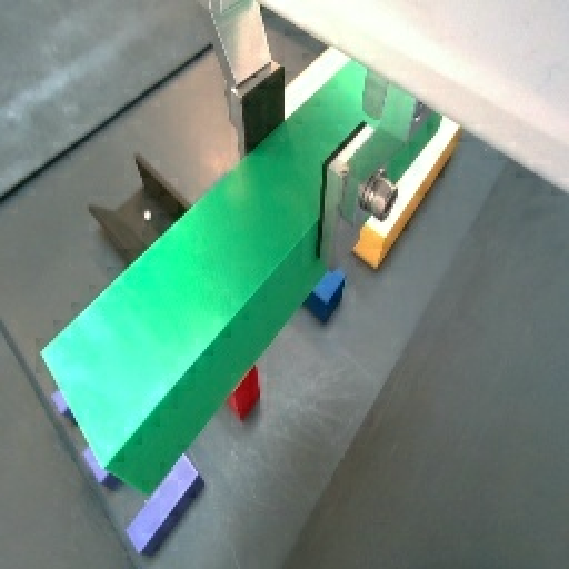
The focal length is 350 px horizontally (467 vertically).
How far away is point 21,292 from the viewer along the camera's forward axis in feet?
1.465

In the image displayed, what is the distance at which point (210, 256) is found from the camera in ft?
0.379

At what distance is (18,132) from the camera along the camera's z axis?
0.524m

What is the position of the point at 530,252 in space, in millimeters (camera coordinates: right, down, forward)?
(269, -26, 366)

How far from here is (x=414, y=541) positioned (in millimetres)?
248

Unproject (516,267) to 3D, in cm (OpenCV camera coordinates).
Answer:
(25.2, -1.3, 36.3)

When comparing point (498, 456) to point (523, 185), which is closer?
point (498, 456)

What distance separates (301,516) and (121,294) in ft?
0.940

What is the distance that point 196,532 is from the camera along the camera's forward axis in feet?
1.077

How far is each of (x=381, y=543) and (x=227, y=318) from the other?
232 mm

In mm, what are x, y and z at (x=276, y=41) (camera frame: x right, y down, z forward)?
(-3, -364, 688)

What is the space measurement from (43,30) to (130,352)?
64.1cm

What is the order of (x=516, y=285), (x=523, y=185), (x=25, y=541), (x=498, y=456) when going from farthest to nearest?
(x=523, y=185)
(x=516, y=285)
(x=25, y=541)
(x=498, y=456)

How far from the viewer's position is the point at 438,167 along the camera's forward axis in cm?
49.0

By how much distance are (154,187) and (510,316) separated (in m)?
0.438

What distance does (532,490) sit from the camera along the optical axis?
0.221 meters

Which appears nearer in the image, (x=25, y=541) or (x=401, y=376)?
(x=25, y=541)

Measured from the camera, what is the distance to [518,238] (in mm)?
392

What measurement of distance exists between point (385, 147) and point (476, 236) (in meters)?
0.417

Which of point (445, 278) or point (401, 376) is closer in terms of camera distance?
point (401, 376)

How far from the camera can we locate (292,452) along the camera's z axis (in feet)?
1.174

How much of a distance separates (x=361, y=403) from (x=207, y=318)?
12.13 inches

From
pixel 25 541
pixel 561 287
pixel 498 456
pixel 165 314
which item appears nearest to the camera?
pixel 165 314
